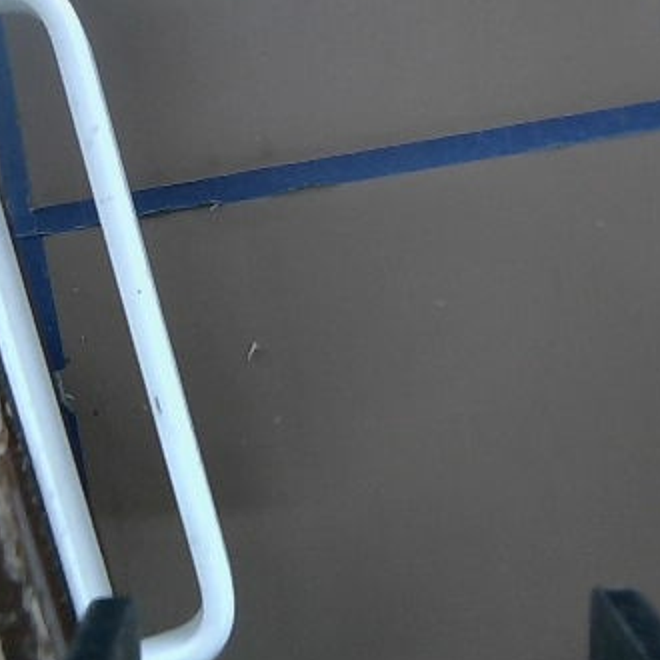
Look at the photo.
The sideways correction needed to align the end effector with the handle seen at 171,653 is 40 mm left.
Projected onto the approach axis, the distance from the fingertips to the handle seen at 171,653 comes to 46 mm.
